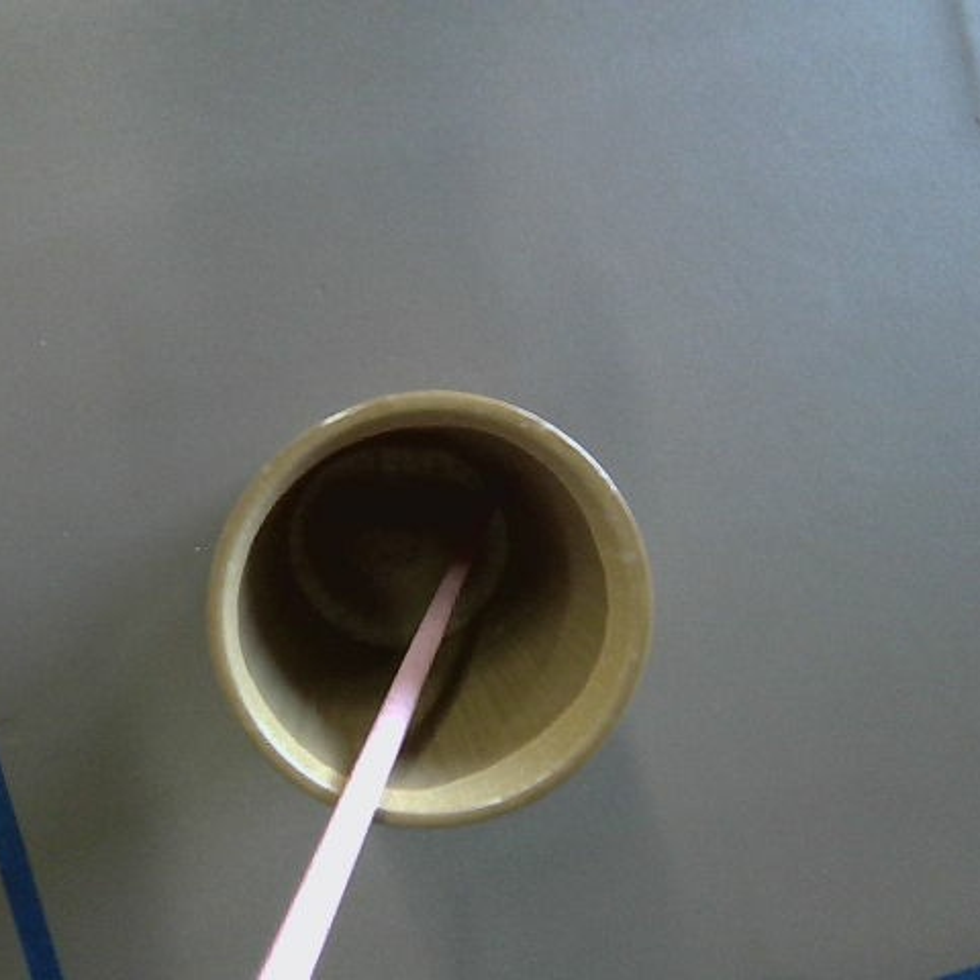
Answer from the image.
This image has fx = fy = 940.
What would you say the width of the tan round holder is, in inches? -> 3.3
So how far away from us is the pink chopstick in this picture, in inches? -> 6.9
Estimate the true distance between the pink chopstick at (358, 799) and the tan round holder at (617, 591). Report lengths in inches. -> 2.5
